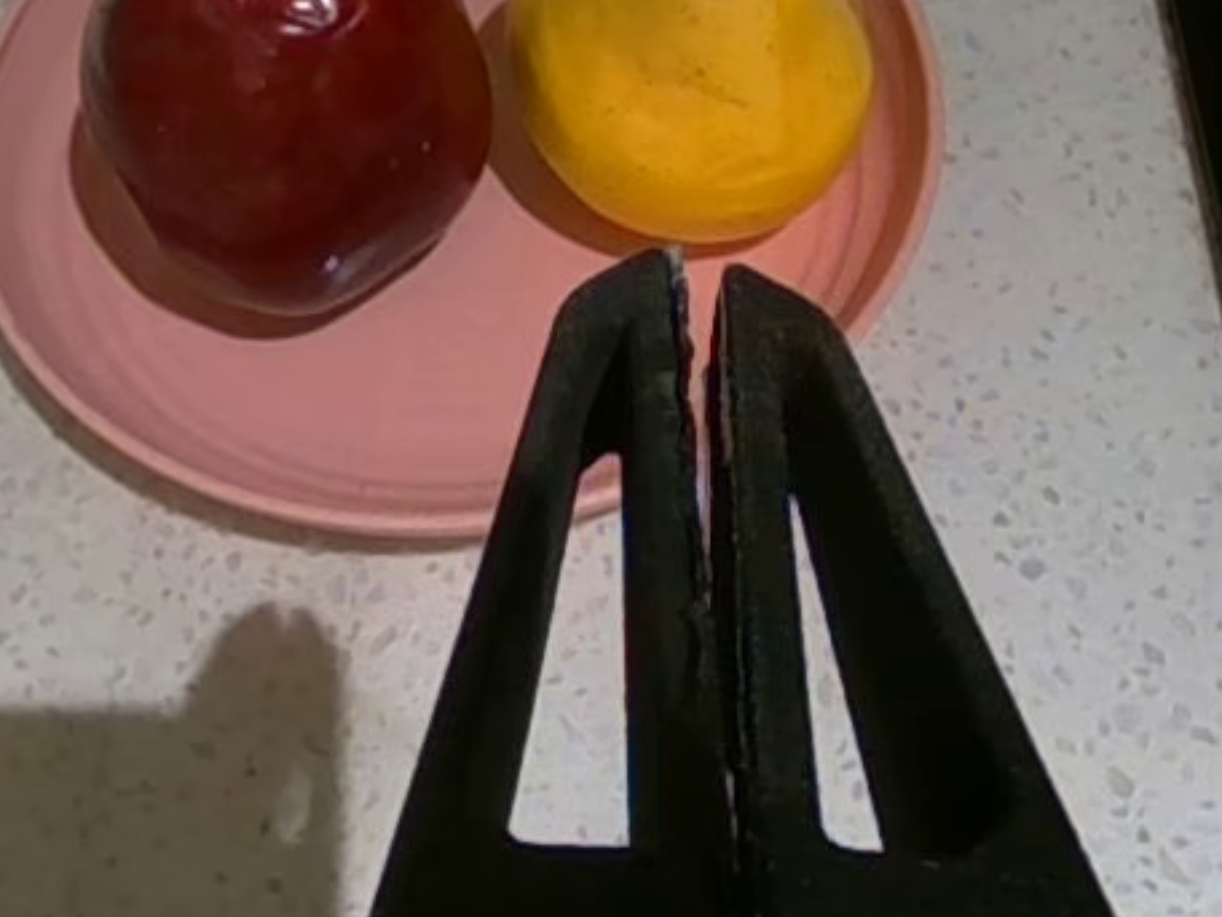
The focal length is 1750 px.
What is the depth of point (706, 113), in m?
0.306
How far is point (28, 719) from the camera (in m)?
0.307
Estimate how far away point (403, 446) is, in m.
0.326
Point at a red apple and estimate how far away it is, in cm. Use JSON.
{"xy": [285, 73], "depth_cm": 28.3}
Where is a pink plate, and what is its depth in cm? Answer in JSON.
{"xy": [290, 406], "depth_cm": 33.1}
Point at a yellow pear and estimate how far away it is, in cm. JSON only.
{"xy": [687, 44], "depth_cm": 29.8}
